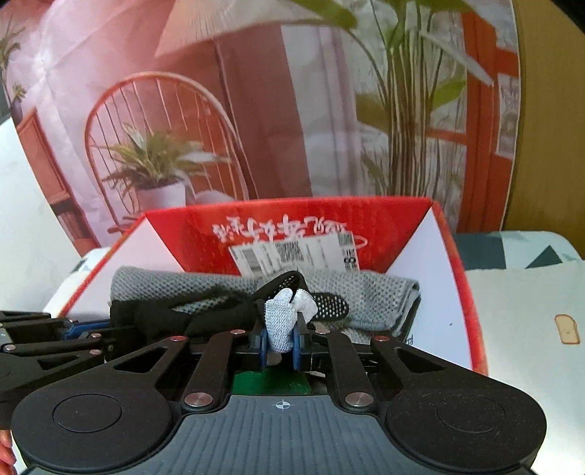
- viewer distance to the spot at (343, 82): 35.6 centimeters
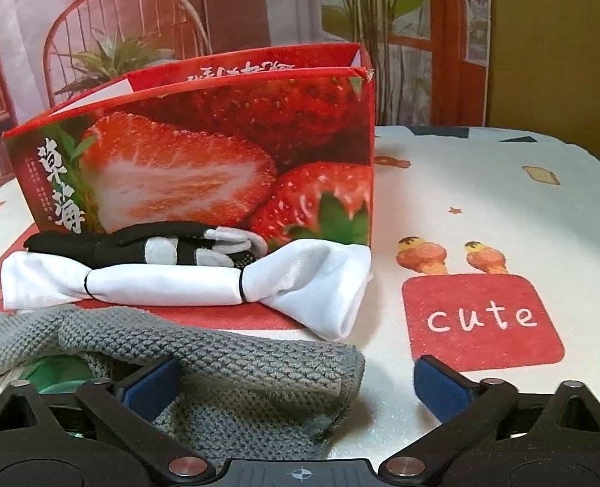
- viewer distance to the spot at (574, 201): 31.3 centimeters
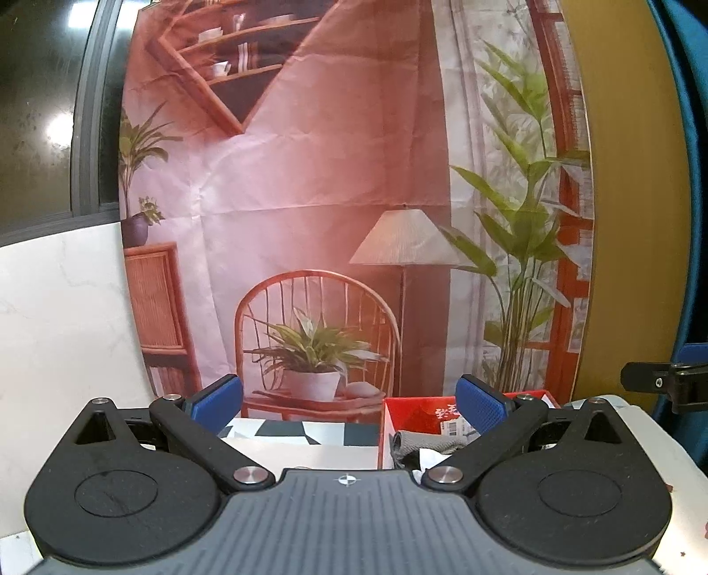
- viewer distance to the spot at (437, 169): 63.6 centimeters
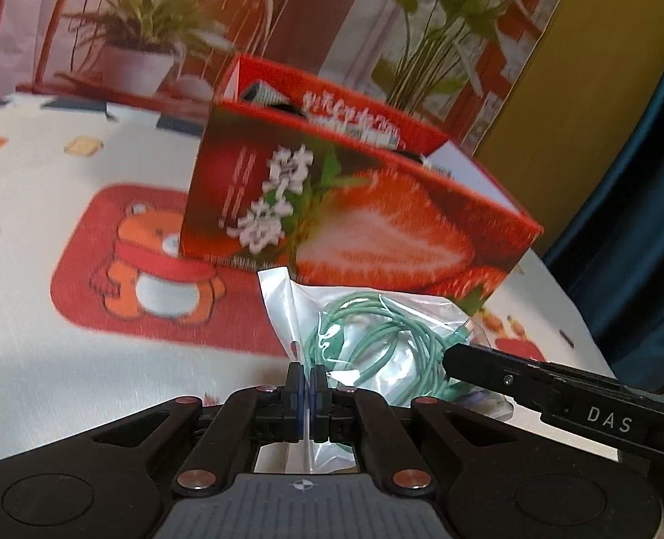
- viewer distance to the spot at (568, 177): 67.0 centimeters
